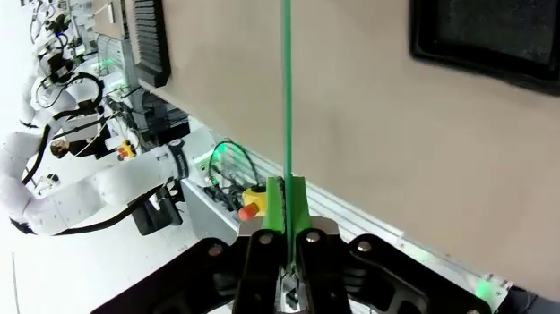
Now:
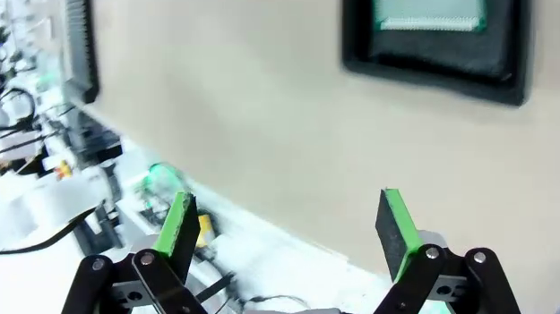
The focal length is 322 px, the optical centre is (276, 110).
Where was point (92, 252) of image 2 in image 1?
[150, 230]
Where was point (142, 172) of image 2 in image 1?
[208, 150]
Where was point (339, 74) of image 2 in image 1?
[406, 62]
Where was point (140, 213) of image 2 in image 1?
[206, 189]
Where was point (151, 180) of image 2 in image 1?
[218, 157]
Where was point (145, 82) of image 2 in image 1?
[218, 66]
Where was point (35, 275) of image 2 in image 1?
[92, 251]
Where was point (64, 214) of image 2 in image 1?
[131, 192]
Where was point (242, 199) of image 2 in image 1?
[312, 176]
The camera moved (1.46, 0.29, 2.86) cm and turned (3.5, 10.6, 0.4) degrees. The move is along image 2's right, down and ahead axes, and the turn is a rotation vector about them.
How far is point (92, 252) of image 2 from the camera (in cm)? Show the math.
Match in image 1: (150, 230)
Lens distortion: too large to triangulate
Depth ~ 250.3 cm
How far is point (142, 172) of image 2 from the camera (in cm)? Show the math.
Match in image 1: (208, 150)
Lens distortion: too large to triangulate
Depth ~ 88.5 cm
